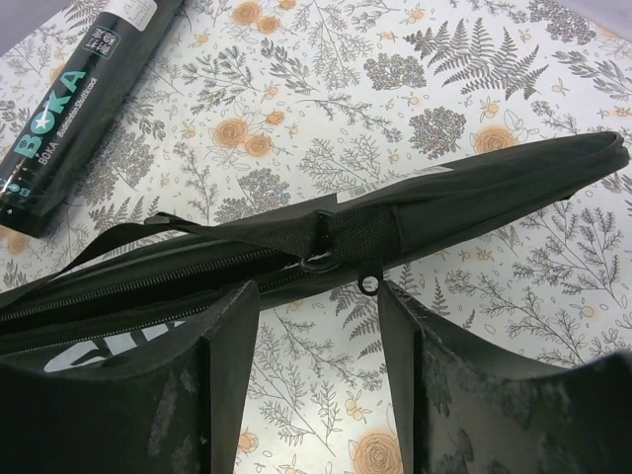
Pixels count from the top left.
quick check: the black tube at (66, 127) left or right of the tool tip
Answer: left
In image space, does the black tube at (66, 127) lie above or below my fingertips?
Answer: above
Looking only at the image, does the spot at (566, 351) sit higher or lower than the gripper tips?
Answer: lower
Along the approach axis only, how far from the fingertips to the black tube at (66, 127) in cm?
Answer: approximately 29cm
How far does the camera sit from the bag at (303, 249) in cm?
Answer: approximately 15cm
